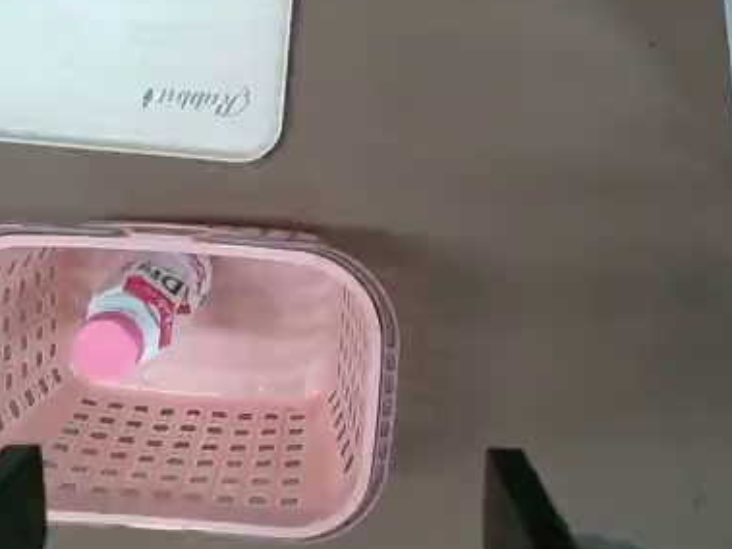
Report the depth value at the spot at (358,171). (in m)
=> Looks like 0.614 m.
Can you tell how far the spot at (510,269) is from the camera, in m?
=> I'd say 0.640 m.
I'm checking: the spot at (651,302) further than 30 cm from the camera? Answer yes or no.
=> yes
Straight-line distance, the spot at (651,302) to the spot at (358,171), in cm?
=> ~27.2 cm
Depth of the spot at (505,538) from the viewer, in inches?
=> About 5.1 in from the camera.
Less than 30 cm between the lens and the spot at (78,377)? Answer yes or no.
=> no
